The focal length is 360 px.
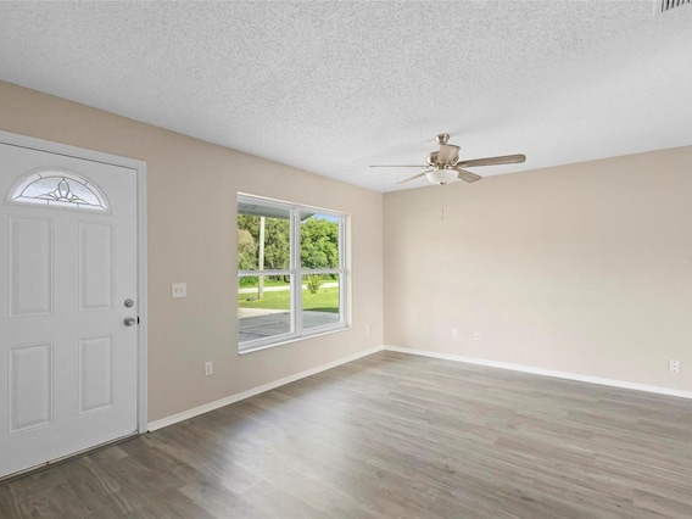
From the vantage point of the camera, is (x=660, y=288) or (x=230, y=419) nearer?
(x=230, y=419)

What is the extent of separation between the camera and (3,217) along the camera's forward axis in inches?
89.7

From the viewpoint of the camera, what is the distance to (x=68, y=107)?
2588 millimetres

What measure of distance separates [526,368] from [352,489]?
3.35 m

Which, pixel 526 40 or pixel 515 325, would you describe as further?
pixel 515 325

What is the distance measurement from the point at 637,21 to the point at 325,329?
420 cm

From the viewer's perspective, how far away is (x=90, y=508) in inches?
79.8

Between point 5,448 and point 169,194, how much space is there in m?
2.10

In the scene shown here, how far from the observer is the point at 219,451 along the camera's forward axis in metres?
2.65

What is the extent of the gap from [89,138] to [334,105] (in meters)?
1.87

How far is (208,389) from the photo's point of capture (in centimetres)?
343

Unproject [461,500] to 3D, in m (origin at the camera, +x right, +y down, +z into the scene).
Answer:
(0.67, 1.41, 2.11)

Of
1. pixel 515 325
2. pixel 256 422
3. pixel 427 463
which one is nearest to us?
pixel 427 463

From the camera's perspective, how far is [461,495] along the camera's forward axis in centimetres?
215

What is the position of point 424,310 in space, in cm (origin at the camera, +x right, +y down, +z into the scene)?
(121, 78, 551)

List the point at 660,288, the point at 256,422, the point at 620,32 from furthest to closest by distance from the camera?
1. the point at 660,288
2. the point at 256,422
3. the point at 620,32

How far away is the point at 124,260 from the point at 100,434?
1.34 metres

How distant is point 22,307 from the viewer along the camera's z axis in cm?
236

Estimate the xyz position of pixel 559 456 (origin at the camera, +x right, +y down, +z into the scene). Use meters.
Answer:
(1.54, 1.42, 2.59)

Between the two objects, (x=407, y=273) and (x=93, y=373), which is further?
(x=407, y=273)

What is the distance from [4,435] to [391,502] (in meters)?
2.48

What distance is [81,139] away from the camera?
8.66ft

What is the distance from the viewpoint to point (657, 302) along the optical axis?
3900 millimetres
